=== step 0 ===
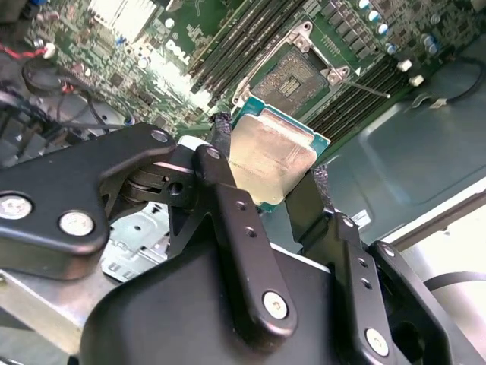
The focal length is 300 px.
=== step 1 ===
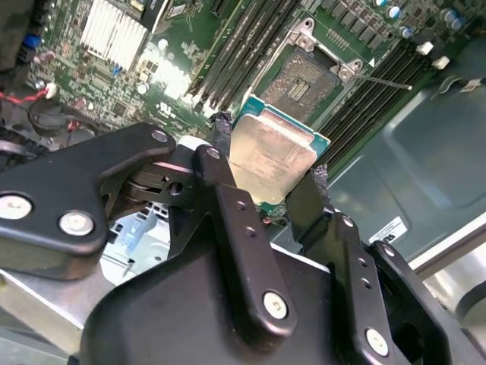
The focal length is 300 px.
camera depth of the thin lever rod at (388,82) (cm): 26.6
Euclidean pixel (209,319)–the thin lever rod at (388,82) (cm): 27.3
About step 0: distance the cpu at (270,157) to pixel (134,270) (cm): 25.7
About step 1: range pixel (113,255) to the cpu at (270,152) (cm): 22.2
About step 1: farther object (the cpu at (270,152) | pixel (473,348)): cpu at (270,152)
